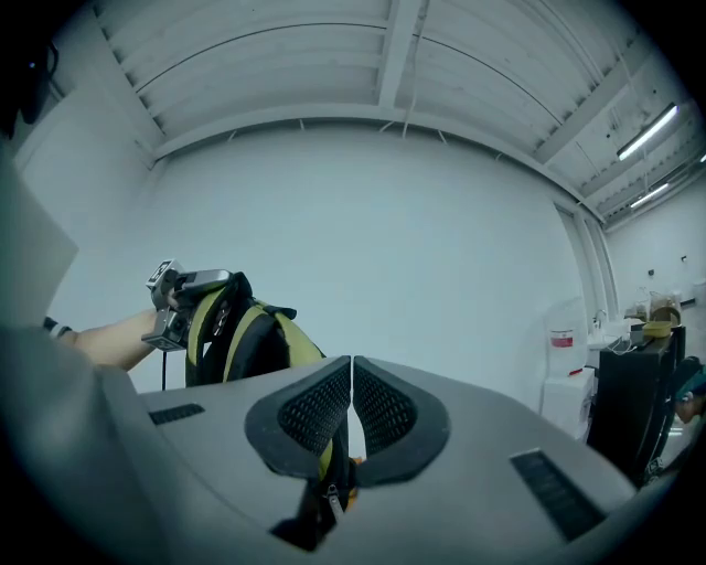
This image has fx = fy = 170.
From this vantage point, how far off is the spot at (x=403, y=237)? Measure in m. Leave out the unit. 0.744
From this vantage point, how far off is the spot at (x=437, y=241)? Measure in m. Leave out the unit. 0.757
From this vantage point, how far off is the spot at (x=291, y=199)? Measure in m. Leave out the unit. 0.750
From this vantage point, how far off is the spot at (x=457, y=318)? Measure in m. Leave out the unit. 0.659
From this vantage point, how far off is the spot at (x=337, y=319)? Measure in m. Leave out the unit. 0.618
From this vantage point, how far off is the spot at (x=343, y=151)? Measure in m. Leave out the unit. 0.874
